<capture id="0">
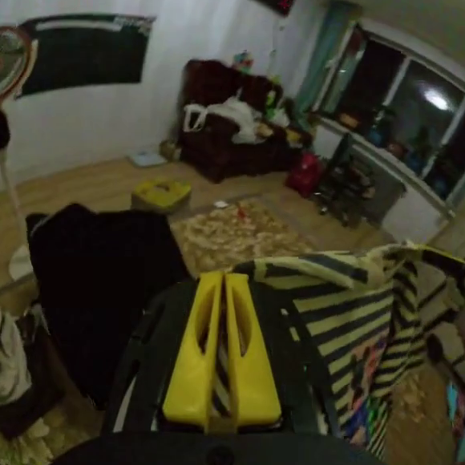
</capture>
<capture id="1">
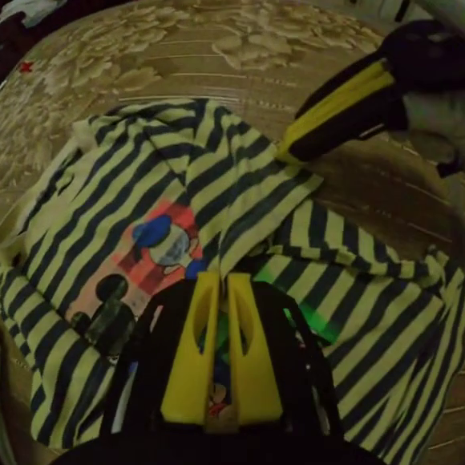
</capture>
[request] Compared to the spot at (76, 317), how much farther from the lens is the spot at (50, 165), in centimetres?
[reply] Estimated 8.2 centimeters.
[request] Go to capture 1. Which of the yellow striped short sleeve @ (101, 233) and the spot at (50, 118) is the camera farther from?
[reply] The spot at (50, 118) is further away.
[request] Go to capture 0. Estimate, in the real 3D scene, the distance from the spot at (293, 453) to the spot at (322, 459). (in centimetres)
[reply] Approximately 0.8 centimeters.
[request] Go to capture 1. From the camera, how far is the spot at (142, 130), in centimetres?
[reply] Close to 30.0 centimeters.
